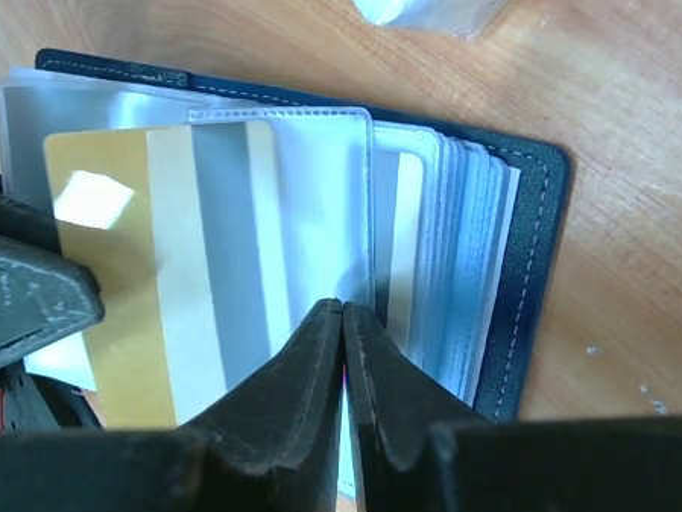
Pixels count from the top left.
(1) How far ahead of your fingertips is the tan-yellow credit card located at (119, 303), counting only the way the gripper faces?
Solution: 6 millimetres
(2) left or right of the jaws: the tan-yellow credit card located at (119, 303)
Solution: left
